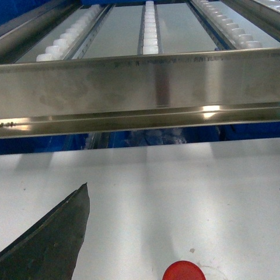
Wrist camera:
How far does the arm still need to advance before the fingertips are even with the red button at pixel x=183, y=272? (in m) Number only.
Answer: 0.045
